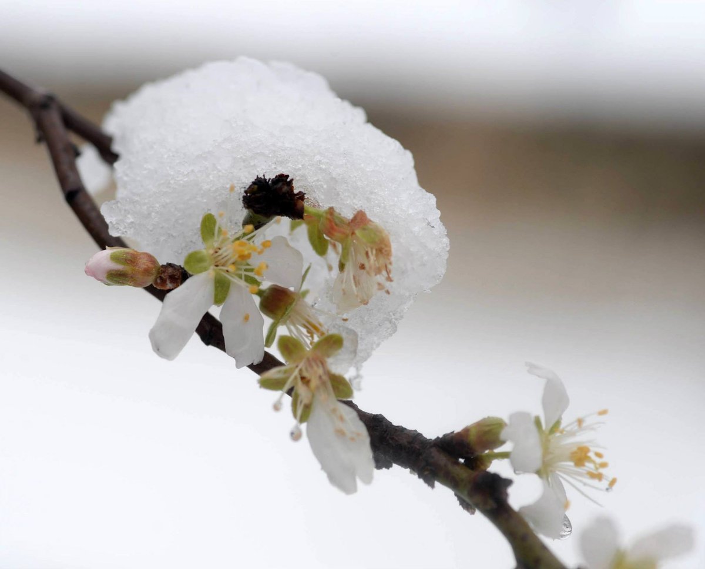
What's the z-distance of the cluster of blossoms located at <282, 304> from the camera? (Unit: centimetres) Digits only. 13
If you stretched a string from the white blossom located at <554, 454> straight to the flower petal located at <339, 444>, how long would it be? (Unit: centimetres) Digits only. 3
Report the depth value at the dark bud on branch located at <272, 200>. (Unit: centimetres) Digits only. 12
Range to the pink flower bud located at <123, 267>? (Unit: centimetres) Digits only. 12
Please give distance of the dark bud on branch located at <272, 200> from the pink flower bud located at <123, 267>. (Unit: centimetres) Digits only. 2
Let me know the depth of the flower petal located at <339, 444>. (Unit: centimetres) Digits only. 12
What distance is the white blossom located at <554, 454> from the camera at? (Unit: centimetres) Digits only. 13
